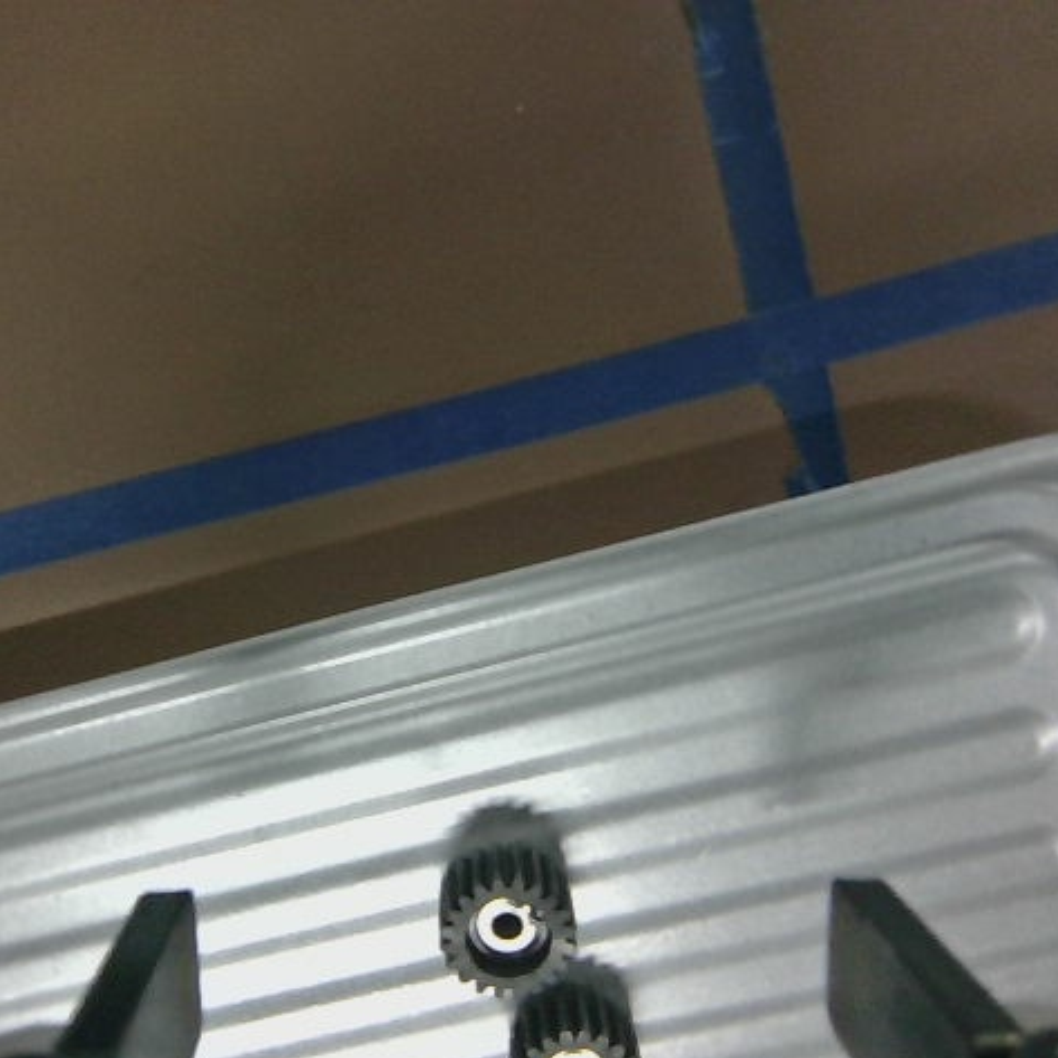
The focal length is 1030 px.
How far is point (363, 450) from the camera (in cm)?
16.3
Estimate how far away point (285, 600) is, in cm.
16.7
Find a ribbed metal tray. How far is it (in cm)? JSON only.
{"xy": [875, 676], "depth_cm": 16.3}
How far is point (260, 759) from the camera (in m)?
0.169
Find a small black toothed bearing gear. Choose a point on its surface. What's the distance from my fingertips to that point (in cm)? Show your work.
Where the fingertips would meet: at (508, 918), depth ≈ 16.0 cm
Small black toothed bearing gear: at (571, 1023), depth ≈ 16.5 cm
Ahead = object depth − fingertip depth = 16.5 − 16.0 = 0.5 cm
Right of the fingertips ≈ 1.0 cm
Down from the fingertips ≈ 1.9 cm
Straight-line distance = √(ahead² + right² + down²) = √(0.5² + 1.0² + 1.9²) = 2.2 cm
